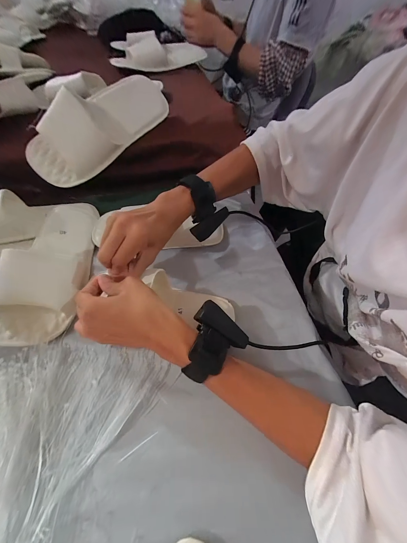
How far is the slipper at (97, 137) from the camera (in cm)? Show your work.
Edges: (41, 178), (158, 81)
Actual span across the line of sight ~ 28.4 cm
Apparent span = sqrt((158 - 41)**2 + (178 - 81)**2) = 152 px
Focal length ~ 220 px
Depth = focal length * actual span / apparent span = 220 * 28.4 / 152 = 41.1 cm
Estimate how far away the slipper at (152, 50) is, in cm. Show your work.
Edges: (111, 45), (206, 53)
Actual span across the line of sight ~ 28.0 cm
Apparent span = sqrt((206 - 111)**2 + (53 - 45)**2) = 95 px
Depth = focal length * actual span / apparent span = 220 * 28.0 / 95 = 64.8 cm
